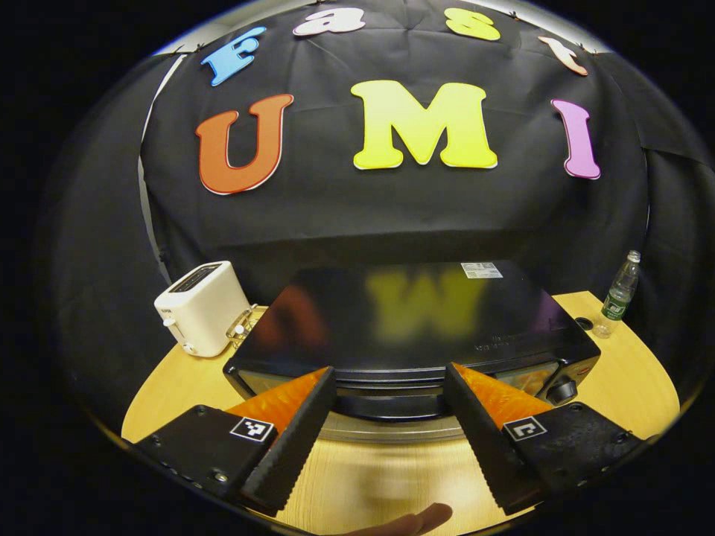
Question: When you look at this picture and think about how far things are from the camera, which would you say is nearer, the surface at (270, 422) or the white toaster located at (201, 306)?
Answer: the surface at (270, 422)

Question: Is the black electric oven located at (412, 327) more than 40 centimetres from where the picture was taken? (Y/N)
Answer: N

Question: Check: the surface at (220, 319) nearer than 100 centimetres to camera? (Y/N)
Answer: Y

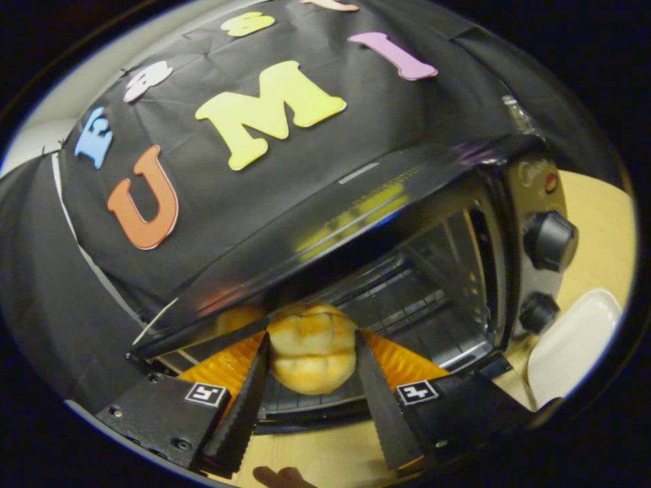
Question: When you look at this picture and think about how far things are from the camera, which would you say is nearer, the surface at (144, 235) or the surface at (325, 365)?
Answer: the surface at (325, 365)

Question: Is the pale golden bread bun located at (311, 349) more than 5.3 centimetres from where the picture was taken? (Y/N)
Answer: Y

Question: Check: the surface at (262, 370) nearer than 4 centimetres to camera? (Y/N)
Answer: N

